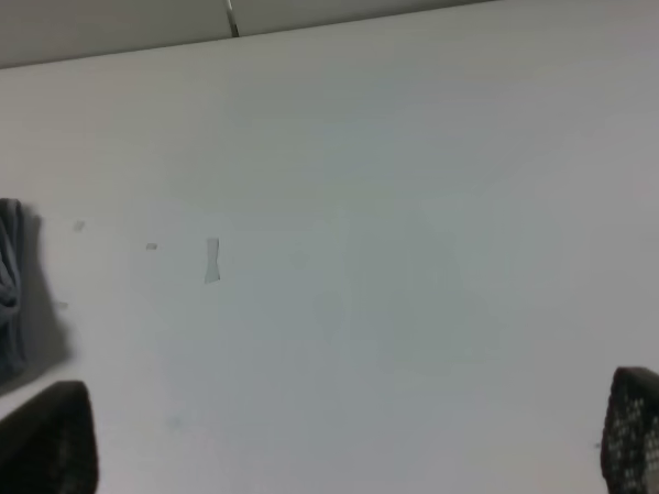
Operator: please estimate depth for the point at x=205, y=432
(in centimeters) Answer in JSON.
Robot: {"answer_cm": 40}
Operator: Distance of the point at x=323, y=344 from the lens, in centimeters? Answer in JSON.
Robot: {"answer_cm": 43}
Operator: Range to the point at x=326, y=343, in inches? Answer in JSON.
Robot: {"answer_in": 17}
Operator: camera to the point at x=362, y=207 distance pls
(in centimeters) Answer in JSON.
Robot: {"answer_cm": 50}
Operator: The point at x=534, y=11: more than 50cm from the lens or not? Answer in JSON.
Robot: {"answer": true}
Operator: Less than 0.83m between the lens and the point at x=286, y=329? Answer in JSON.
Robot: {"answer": true}
